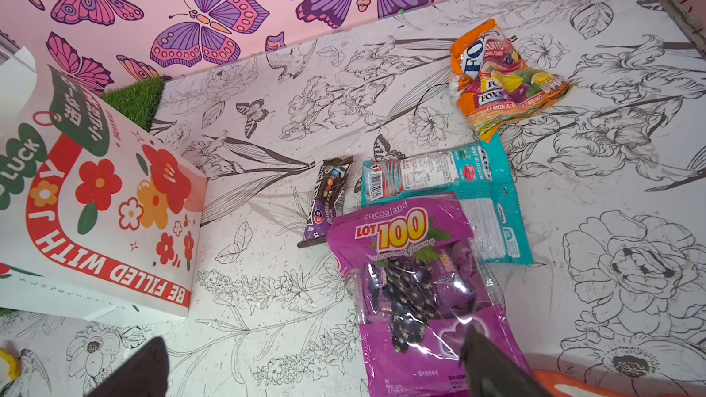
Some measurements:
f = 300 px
Input: Where is the orange glove @ (588, 387) vertically relative to where my hand is pointing, in the wrist camera image?
1) down by 14.4 centimeters
2) up by 14.4 centimeters
Output: 1) down by 14.4 centimeters
Input: The purple packet @ (416, 292) within 30 centimeters of the fingers' ends?
1) No
2) Yes
Output: 2) Yes
Input: How far away is the orange packet @ (500, 75) from the hand's fingertips?
1) 17.2 centimeters
2) 7.9 centimeters
3) 37.4 centimeters
4) 81.5 centimeters
Output: 3) 37.4 centimeters
Input: sideways offset the orange glove @ (588, 387) vs gripper
1) right by 20.8 centimeters
2) left by 20.8 centimeters
Output: 1) right by 20.8 centimeters
Input: Is the teal packet @ (449, 181) to your left, gripper-wise?
1) No
2) Yes
Output: 1) No
Input: how much left or right till im lined up with the brown bar @ (324, 200)
I need it in centimetres.
Output: right by 1.0 centimeters
